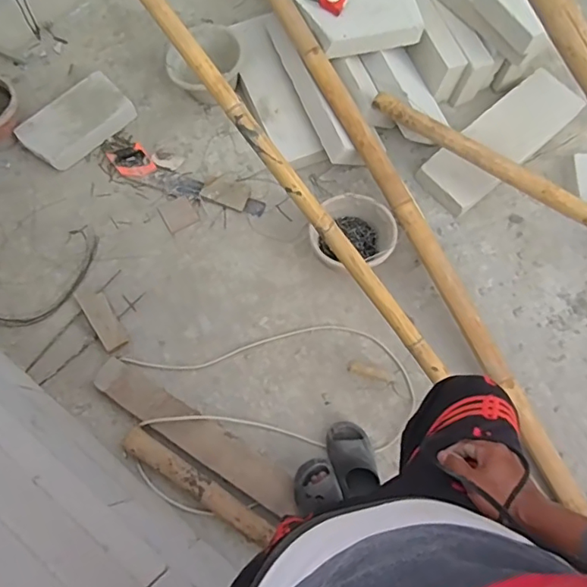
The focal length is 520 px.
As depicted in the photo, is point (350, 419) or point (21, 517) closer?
point (21, 517)

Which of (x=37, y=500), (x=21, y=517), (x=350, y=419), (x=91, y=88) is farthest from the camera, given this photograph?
(x=91, y=88)

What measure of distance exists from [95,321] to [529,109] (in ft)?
4.900

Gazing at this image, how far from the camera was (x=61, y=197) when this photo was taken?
1603mm

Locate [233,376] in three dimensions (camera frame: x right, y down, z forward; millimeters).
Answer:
(-171, 238, 1497)

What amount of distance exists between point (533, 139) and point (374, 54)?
58.0 centimetres

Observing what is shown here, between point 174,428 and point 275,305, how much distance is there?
1.494 feet

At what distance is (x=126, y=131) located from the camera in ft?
5.506

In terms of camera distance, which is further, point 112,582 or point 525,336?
point 525,336

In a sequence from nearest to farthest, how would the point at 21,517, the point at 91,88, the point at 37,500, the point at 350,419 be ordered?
the point at 21,517 < the point at 37,500 < the point at 350,419 < the point at 91,88

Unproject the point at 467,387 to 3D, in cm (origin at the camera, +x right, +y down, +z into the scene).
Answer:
(27.5, 14.8, 84.1)

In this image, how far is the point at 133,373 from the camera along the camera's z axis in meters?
1.444

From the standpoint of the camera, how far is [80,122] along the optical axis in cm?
162.1

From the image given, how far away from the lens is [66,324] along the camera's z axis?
149.1 centimetres

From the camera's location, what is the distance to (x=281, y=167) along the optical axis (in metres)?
1.070

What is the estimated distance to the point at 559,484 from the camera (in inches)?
52.75

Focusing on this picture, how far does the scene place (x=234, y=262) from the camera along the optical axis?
1588 mm

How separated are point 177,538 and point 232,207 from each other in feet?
3.102

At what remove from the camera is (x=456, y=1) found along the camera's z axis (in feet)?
5.217

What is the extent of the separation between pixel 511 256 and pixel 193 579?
1225 mm

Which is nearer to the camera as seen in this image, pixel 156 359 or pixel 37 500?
pixel 37 500

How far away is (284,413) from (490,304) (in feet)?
2.245

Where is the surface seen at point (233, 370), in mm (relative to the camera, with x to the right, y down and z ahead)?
(-174, 221, 1502)
